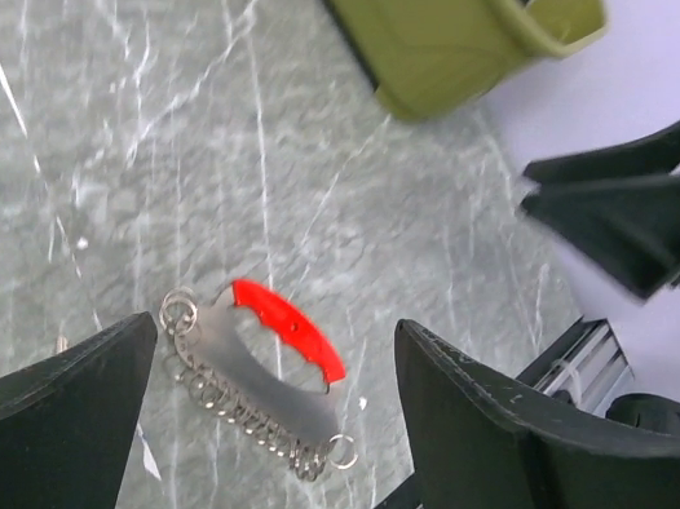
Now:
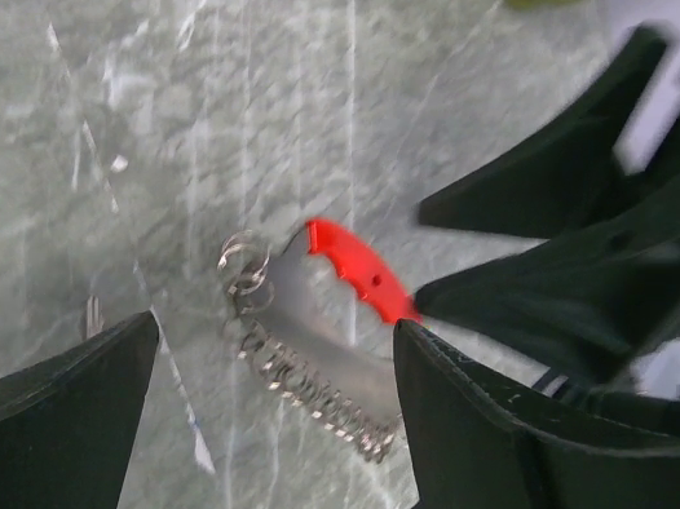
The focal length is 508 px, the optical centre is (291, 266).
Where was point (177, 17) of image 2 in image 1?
[125, 146]
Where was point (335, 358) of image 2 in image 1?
[265, 388]
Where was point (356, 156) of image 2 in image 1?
[271, 234]
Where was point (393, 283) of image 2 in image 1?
[314, 331]
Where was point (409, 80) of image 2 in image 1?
[314, 177]
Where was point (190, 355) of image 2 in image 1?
hidden
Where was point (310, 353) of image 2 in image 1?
[241, 382]
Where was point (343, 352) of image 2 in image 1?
[271, 384]
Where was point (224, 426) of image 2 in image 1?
[168, 441]
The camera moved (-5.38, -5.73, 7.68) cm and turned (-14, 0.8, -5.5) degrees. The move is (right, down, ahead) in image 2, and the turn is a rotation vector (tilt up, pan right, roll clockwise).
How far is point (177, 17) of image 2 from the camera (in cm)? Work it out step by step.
Same point in image 1: (125, 146)
Lens distortion: small
With the camera's turn undone = (125, 146) rotated by (14, -0.8, 5.5) degrees = (120, -15)
Shift in x = 120 - 177 = -57 px
Pixels from centre = 120 - 291 = -171 px
Depth = (focal length · move right - pixels from centre · move ahead) / shift = (508 · (-5.38) - (-171) · 7.68) / (-57) = (-2733.04 - (-1313.28)) / (-57) = -1419.76 / (-57) = 24.9 cm
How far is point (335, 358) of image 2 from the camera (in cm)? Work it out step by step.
Same point in image 1: (265, 388)
Lens distortion: small
With the camera's turn undone = (265, 388) rotated by (14, -0.8, 5.5) degrees = (253, 259)
Shift in y = 259 - 358 = -99 px
Pixels from centre = 259 - 266 = -7 px
Depth = (focal length · move down - pixels from centre · move ahead) / shift = (508 · (-5.73) - (-7) · 7.68) / (-99) = (-2910.84 - (-53.76)) / (-99) = -2857.08 / (-99) = 28.9 cm
